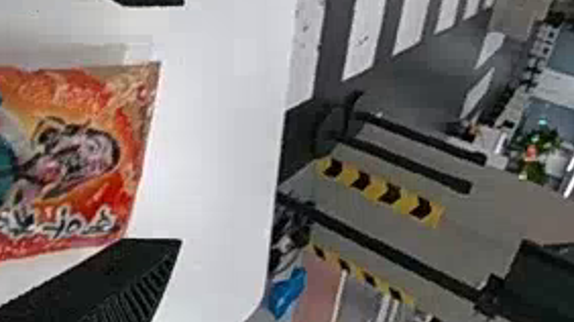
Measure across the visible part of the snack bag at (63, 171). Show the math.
Real span: about 13.4 cm
Endpoints: (63, 70), (63, 247)
Span in the image = 247 - 70 = 177 px
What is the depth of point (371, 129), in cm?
322.2
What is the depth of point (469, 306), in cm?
246.3
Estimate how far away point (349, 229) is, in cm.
173.2
